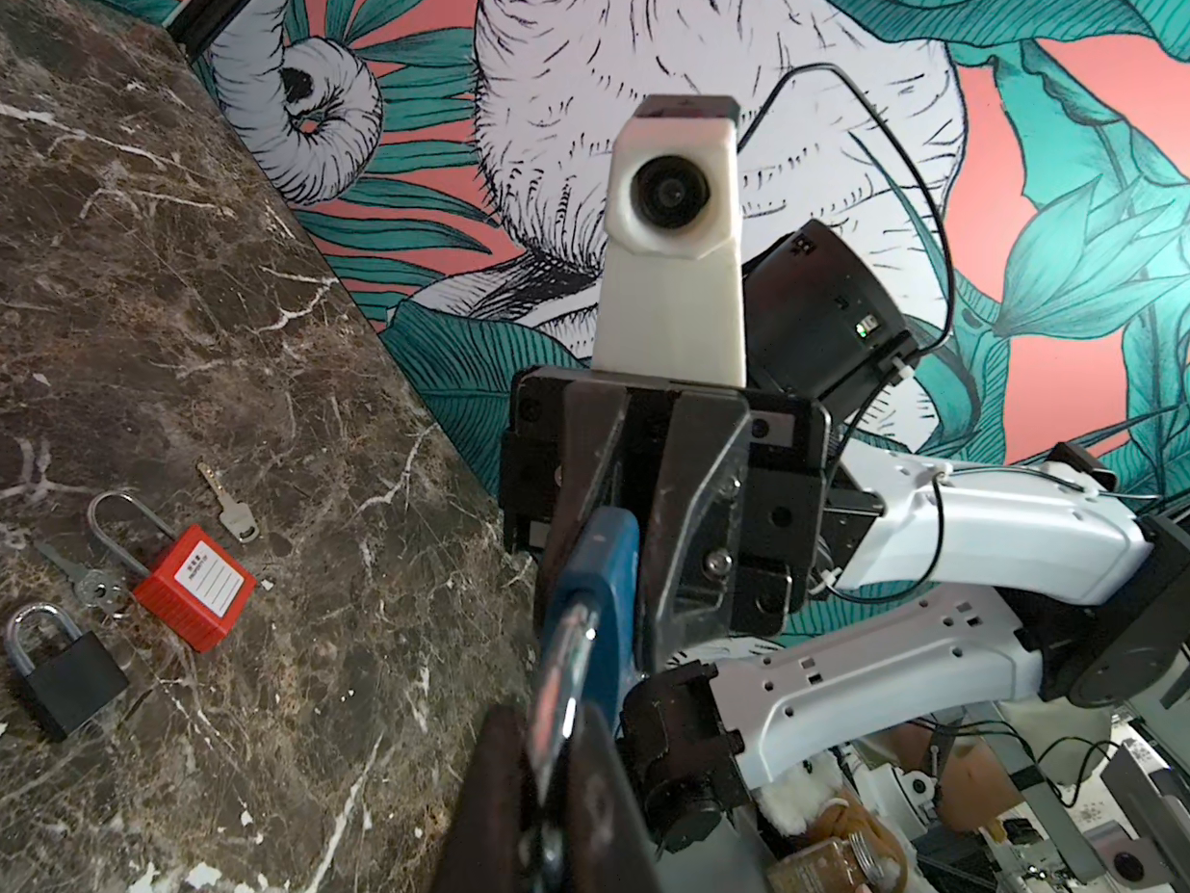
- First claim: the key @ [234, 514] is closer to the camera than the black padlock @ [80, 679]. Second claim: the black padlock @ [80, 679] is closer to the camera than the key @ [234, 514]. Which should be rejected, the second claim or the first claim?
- The first claim.
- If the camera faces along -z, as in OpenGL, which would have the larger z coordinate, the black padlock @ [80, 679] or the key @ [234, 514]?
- The black padlock.
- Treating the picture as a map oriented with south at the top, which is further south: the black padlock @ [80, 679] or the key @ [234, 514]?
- The key.
